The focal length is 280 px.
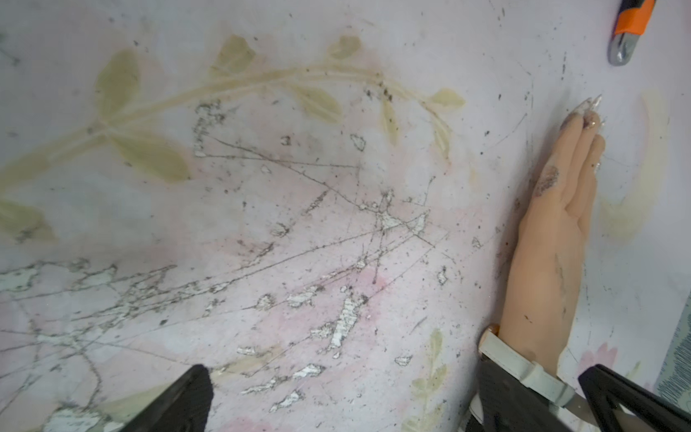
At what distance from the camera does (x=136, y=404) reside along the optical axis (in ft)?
0.412

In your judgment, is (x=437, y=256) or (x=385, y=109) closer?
(x=385, y=109)

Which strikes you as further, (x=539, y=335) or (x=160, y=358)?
(x=539, y=335)

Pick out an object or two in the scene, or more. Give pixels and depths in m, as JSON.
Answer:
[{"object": "orange-handled wrench", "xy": [636, 20], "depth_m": 0.237}]

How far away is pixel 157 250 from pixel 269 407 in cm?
10.2

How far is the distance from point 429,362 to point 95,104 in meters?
0.237

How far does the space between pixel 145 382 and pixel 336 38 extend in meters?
0.179

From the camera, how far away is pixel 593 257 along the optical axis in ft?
0.972

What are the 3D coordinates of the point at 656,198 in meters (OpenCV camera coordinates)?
(0.382, -0.020, 0.342)

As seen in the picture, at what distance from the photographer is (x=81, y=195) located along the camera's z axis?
107 mm

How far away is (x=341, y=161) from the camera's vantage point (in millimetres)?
152

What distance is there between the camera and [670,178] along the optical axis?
35.1 centimetres

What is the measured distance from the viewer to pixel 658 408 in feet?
0.506

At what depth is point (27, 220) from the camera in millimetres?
101

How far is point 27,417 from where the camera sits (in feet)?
0.358

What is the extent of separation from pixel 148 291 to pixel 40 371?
4.6cm

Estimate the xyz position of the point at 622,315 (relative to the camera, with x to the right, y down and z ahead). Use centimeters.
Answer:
(35.6, 12.0, 35.4)
